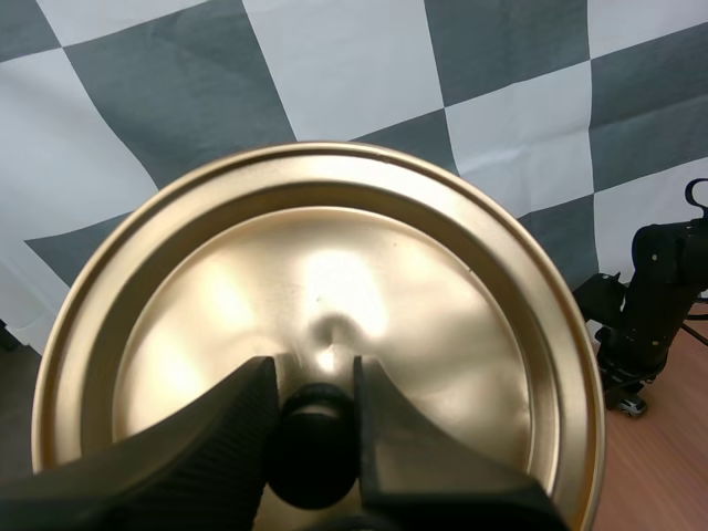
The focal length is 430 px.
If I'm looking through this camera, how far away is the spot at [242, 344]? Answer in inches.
The depth is 5.7 inches.

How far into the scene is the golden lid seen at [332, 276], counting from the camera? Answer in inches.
Looks like 5.8 inches.

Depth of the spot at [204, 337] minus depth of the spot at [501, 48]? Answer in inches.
That's about -11.1 inches.

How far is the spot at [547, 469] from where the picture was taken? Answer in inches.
The depth is 5.4 inches.

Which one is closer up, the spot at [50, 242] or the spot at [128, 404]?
That's the spot at [128, 404].

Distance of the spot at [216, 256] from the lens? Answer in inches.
Looks like 5.9 inches.

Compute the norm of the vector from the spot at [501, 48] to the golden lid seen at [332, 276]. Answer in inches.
approx 15.2 inches

